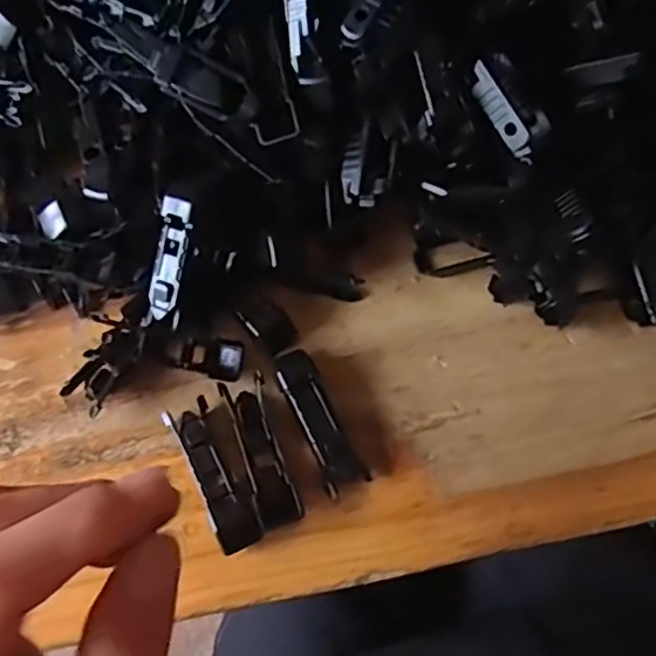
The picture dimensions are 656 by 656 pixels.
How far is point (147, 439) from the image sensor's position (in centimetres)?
30.0

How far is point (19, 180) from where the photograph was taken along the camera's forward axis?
32.9 cm

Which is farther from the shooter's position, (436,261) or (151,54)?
(436,261)

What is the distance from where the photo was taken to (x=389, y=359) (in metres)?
0.322

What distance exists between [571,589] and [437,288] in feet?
0.747

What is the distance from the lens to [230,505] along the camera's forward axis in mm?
279

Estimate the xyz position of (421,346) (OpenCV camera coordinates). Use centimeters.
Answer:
(4.5, 0.9, 32.6)

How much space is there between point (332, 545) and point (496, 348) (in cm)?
12.2

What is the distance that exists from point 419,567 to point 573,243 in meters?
0.162

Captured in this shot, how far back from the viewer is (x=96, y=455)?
0.296 meters

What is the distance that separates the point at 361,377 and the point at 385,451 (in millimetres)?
37

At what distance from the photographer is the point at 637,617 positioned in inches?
17.08

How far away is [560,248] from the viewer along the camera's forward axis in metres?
0.319

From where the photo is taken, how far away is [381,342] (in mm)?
325

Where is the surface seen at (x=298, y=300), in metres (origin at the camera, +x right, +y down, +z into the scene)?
(-0.015, -0.013, 0.327)

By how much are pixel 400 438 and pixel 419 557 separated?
5.1 cm

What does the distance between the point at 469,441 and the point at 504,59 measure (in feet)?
0.569

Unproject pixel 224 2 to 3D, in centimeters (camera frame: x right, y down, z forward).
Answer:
(-4.6, -14.4, 29.5)

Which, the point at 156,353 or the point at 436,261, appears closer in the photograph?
the point at 156,353

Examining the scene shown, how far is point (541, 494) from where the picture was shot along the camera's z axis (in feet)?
0.989

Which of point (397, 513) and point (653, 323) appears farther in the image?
point (653, 323)
